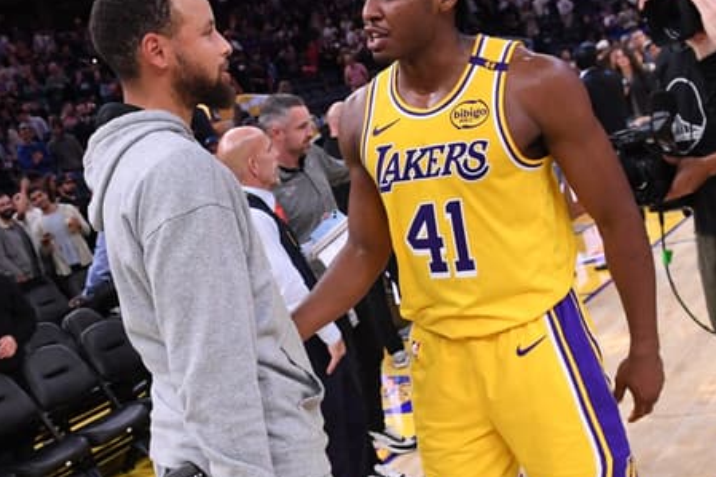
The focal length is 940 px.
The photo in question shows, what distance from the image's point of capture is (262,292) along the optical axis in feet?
5.20

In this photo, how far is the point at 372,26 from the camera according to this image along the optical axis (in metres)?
2.04

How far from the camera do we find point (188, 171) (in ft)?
4.78

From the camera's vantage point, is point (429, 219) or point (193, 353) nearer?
point (193, 353)

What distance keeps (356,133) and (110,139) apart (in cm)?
76

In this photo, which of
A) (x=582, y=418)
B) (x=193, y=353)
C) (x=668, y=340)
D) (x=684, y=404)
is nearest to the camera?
(x=193, y=353)

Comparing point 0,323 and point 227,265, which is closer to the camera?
point 227,265

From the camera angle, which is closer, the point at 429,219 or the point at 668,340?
the point at 429,219

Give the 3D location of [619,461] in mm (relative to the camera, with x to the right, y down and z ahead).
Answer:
(561, 481, 2036)

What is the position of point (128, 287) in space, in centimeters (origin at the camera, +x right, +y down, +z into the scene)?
(-38, 8, 154)

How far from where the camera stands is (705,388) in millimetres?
4409

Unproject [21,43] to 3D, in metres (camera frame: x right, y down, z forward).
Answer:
(-7.07, -4.08, 19.62)

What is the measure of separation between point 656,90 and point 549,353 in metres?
1.62

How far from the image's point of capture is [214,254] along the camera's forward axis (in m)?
1.44

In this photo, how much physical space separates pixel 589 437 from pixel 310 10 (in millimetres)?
22746

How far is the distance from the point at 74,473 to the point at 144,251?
384 cm

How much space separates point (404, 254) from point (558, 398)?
0.46 metres

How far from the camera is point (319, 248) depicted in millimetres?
4106

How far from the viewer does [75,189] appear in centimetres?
1014

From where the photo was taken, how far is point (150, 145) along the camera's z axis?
4.94 ft

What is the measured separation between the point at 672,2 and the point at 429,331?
962mm

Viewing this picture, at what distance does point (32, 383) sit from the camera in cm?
497

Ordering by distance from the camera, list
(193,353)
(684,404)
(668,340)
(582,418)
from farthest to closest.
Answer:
(668,340)
(684,404)
(582,418)
(193,353)
